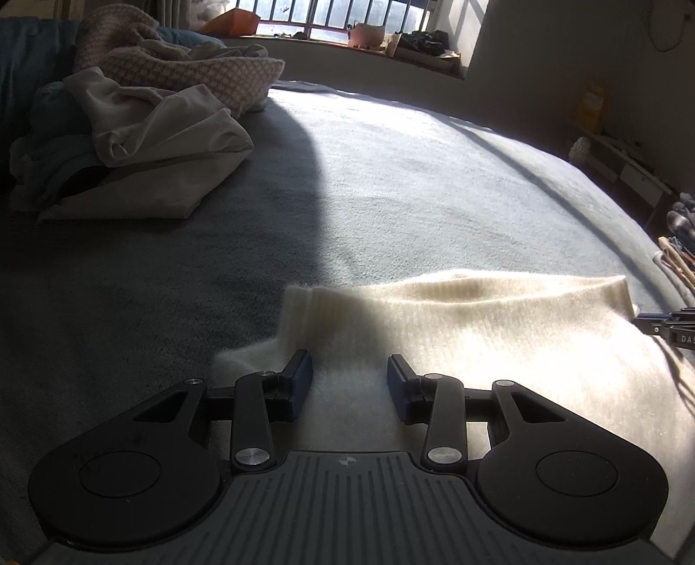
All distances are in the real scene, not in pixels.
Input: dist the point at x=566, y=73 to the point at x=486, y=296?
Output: 1887 millimeters
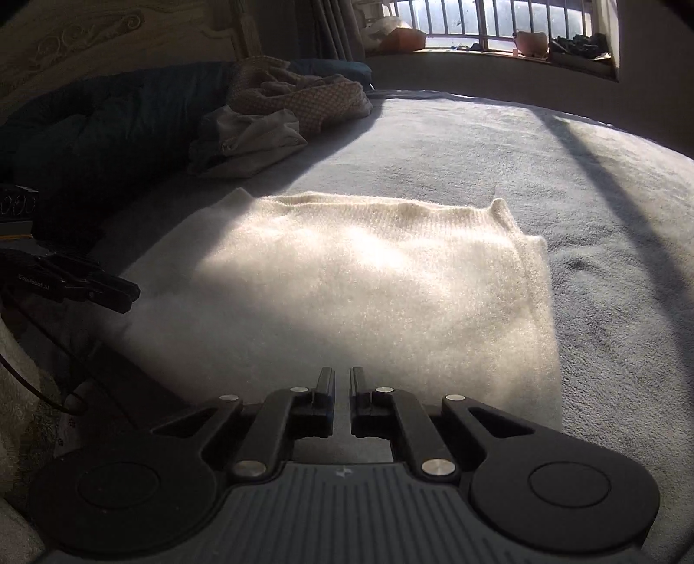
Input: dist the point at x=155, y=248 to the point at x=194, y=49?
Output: 1351 millimeters
